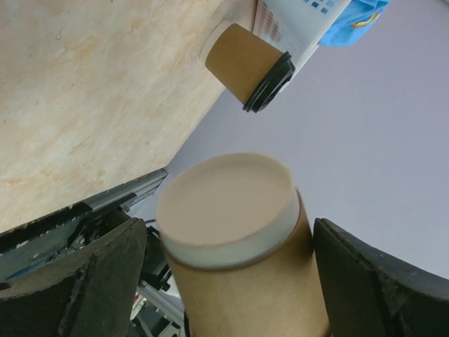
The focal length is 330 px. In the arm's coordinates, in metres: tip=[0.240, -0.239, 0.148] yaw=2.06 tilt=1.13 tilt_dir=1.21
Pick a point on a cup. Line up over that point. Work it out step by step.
Cup: at (232, 221)
Spot straight below the gripper: (181, 188)
Gap right in the picture: about 0.005 m
Gap up in the picture: about 0.024 m, ignoring height (the point only appears below the landing spot because of the viewpoint)
Picture right, in the arm's axes = (cos(yaw), sin(yaw)) = (cos(2.06), sin(2.06)) = (-0.470, 0.883)
Picture up, in the arm's axes = (-sin(yaw), cos(yaw)) = (-0.883, -0.470)
Move = gap right * picture right + gap up * picture up = 0.005 * (-0.470, 0.883) + 0.024 * (-0.883, -0.470) = (-0.024, -0.007) m
New position = tip + move = (0.240, -0.239) + (-0.024, -0.007) = (0.216, -0.246) m
Length of the move = sqrt((-0.024)^2 + (-0.007)^2) = 0.025 m
Lined up to begin with (within 0.02 m)? 0.025 >= 0.02, so no
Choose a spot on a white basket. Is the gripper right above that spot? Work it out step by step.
White basket: at (291, 22)
Spot straight below the gripper: (181, 188)
Gap right in the picture: about 0.211 m
Gap up in the picture: about -0.259 m, ignoring height (the point only appears above the landing spot because of the viewpoint)
Picture right, in the arm's axes = (cos(yaw), sin(yaw)) = (cos(2.06), sin(2.06)) = (-0.470, 0.883)
Picture up, in the arm's axes = (-sin(yaw), cos(yaw)) = (-0.883, -0.470)
Move = gap right * picture right + gap up * picture up = 0.211 * (-0.470, 0.883) + (-0.259) * (-0.883, -0.470) = (0.130, 0.308) m
New position = tip + move = (0.240, -0.239) + (0.130, 0.308) = (0.370, 0.069) m
Length of the move = sqrt(0.130^2 + 0.308^2) = 0.334 m
Lined up (within 0.02 m)? 0.334 >= 0.02, so no
